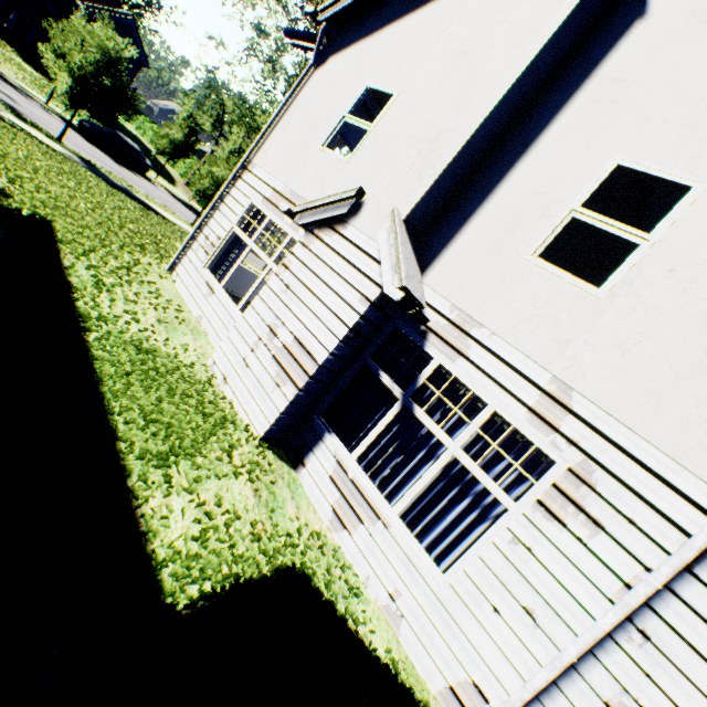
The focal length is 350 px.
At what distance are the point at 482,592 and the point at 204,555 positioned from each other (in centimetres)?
294

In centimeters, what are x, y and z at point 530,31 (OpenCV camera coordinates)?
(236, -429, 471)

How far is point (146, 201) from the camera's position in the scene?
2155 cm

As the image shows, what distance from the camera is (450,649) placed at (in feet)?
12.7

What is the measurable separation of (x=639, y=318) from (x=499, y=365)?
1.47 m

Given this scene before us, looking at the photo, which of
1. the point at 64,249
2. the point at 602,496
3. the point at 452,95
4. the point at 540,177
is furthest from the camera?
the point at 64,249

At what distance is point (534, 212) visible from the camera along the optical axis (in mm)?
4664

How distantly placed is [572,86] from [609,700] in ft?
23.0

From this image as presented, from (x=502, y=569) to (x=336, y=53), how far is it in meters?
10.1

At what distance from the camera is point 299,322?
5469 millimetres

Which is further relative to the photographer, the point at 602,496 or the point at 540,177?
the point at 540,177

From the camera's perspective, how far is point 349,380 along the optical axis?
216 inches

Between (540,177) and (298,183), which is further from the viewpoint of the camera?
(298,183)

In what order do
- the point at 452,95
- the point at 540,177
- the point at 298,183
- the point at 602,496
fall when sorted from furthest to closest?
the point at 298,183 > the point at 452,95 > the point at 540,177 > the point at 602,496

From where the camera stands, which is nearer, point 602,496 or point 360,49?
point 602,496

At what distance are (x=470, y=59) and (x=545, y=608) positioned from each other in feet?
23.0

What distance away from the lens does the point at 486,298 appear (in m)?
4.69

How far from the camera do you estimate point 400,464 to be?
504cm

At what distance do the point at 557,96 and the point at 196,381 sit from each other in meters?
6.63

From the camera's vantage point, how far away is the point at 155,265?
8.73 m

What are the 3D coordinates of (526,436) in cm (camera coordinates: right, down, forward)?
(214, 103, 438)

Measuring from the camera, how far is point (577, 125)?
4.68 metres

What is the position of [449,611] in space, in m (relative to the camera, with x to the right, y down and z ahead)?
(1.07, 2.90, 3.97)
